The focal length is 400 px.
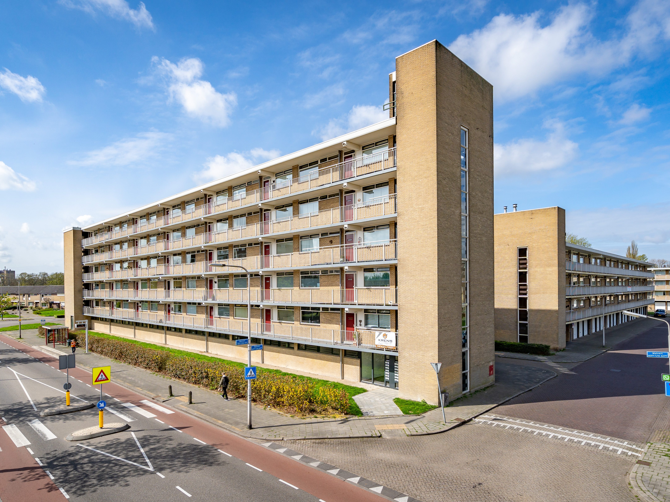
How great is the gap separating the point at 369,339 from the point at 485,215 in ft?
34.8

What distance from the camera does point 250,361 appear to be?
18.5m

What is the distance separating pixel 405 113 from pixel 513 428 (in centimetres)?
1636

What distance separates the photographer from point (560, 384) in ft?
82.9

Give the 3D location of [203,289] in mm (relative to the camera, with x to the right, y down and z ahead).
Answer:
(-12059, 3500, 36349)

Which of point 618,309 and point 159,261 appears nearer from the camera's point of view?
point 159,261

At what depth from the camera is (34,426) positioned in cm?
1895

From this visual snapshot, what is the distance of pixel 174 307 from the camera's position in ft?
137

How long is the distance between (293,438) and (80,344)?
125ft

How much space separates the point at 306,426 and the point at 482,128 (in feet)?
65.5

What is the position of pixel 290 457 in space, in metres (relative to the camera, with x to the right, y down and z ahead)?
(-1.67, 7.68, 14.75)

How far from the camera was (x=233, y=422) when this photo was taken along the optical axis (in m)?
18.6

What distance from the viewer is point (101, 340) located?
128ft

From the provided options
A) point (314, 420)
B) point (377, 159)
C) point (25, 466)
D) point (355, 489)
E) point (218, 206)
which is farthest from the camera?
point (218, 206)

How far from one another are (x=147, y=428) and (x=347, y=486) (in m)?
10.9

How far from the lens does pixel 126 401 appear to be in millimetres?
22913

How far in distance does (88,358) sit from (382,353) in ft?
99.2

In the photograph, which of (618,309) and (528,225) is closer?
(528,225)

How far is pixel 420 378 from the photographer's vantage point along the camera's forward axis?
2058 centimetres

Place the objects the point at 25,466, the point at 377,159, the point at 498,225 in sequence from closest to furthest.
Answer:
the point at 25,466
the point at 377,159
the point at 498,225

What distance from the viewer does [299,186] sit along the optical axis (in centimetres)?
2694

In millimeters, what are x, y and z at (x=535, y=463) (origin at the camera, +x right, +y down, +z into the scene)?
(7147, 7556, 14203)
